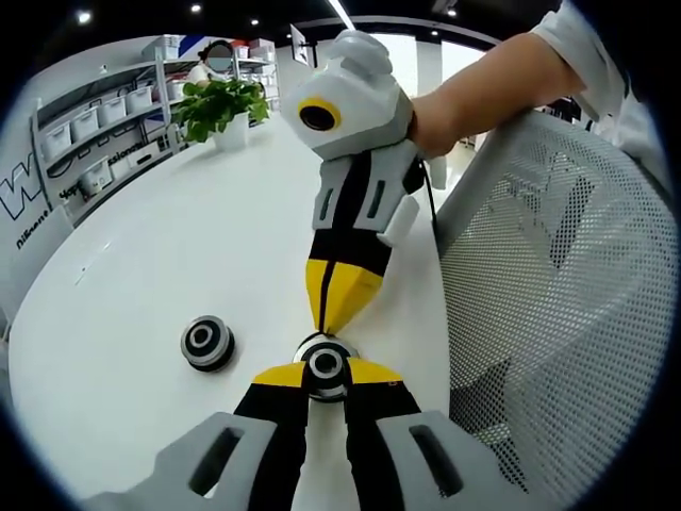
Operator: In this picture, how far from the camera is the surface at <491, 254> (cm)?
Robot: about 18.4 cm
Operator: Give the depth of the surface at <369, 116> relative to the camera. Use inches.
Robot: about 4.3 in
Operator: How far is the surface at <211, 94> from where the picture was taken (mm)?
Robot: about 513 mm
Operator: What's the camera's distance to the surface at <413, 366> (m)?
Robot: about 0.136 m
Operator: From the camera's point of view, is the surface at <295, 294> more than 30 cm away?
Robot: no
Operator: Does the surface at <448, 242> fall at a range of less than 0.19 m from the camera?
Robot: no
